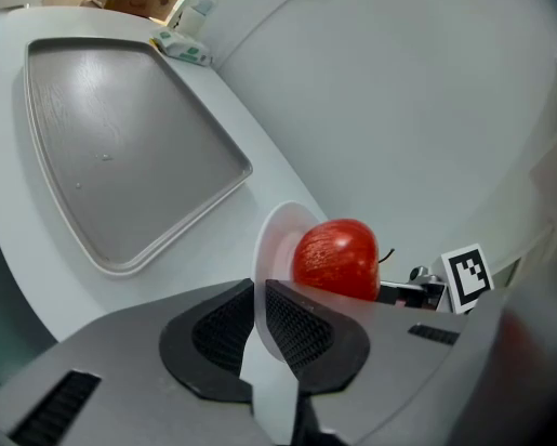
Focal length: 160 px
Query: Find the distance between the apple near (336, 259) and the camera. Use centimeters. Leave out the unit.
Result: 12.7
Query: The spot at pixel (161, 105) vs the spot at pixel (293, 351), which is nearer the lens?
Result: spot at pixel (293, 351)
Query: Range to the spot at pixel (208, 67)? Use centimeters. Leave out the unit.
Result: 36.5
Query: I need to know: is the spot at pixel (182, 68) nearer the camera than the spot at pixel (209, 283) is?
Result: no
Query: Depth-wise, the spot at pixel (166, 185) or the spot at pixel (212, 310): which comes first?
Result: spot at pixel (212, 310)
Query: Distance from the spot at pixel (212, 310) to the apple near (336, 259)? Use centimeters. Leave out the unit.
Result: 9.6
